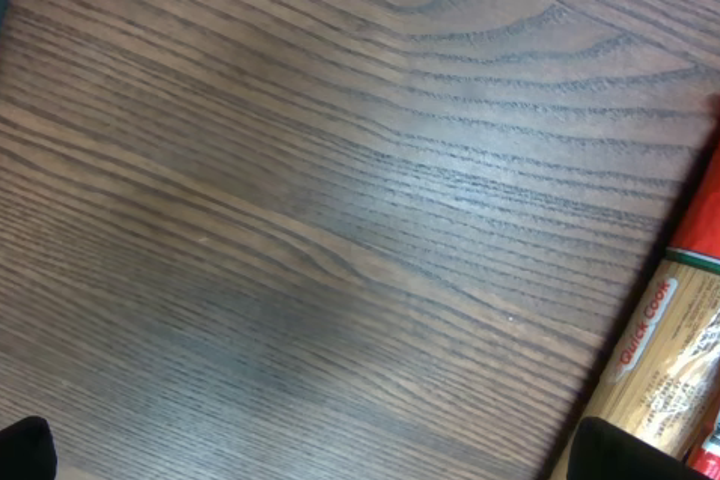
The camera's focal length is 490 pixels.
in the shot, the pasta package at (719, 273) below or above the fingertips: above
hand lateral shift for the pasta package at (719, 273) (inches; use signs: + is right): +7
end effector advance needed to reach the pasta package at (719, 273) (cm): 10
